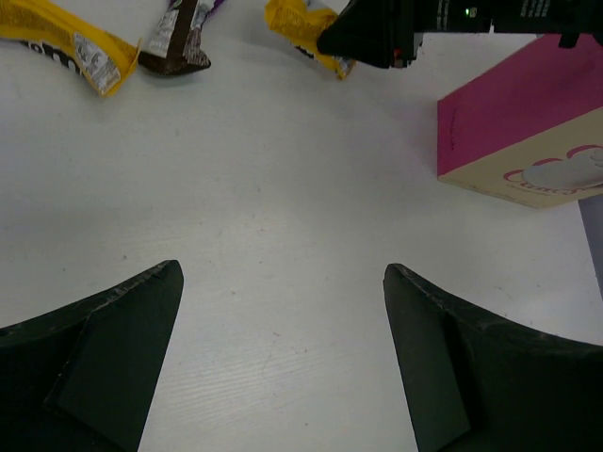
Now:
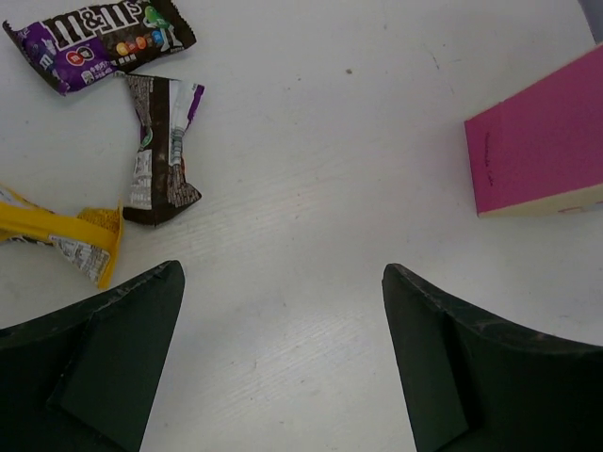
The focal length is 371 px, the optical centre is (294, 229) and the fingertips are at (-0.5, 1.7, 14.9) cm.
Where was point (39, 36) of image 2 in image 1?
out of view
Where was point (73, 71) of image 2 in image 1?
out of view
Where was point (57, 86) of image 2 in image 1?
out of view
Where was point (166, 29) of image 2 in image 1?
out of view
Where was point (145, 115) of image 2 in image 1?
out of view
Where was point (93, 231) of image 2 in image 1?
[113, 48]
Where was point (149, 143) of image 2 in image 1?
[178, 6]
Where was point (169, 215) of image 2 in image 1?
[178, 70]
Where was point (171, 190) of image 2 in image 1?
[188, 46]
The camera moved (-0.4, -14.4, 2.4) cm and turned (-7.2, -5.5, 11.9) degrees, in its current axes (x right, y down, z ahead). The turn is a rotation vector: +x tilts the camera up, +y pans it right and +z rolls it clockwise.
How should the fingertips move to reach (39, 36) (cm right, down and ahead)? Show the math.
In image 1: out of view, so can't triangulate
Depth ≈ 26.0 cm
Right of the camera ≈ -18.1 cm
Down from the camera ≈ -13.7 cm
Offset = (right, down, depth) - fingertips = (-18.1, -13.7, 26.0) - (-0.5, 1.7, 14.9) = (-17.6, -15.4, 11.1) cm
Between the fingers? no
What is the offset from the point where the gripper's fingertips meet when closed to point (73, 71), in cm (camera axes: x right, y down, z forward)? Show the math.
In image 1: out of view, so can't triangulate
Depth ≈ 27.1 cm
Right of the camera ≈ -16.3 cm
Down from the camera ≈ -11.7 cm
Offset = (right, down, depth) - fingertips = (-16.3, -11.7, 27.1) - (-0.5, 1.7, 14.9) = (-15.8, -13.4, 12.2) cm
Between the fingers? no
